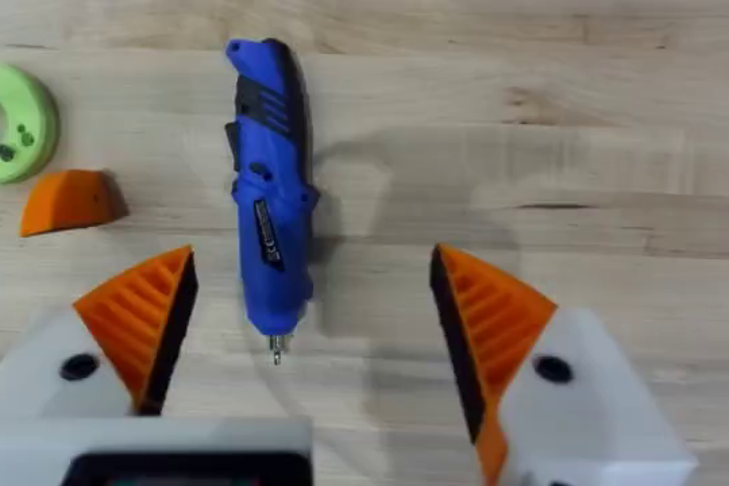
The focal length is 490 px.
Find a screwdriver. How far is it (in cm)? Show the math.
Position in the image: (273, 203)
Edge pixels: (259, 41), (290, 336)
Size in pixels = sqrt((290 - 259)^2 + (336 - 41)^2) = 297 px
Real size ≈ 20.2 cm
Distance from the camera = focal length * real size / size in pixels = 490 * 20.2 / 297 = 33.3 cm
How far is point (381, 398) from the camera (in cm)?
38.1
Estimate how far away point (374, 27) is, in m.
0.355
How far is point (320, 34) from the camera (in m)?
0.357
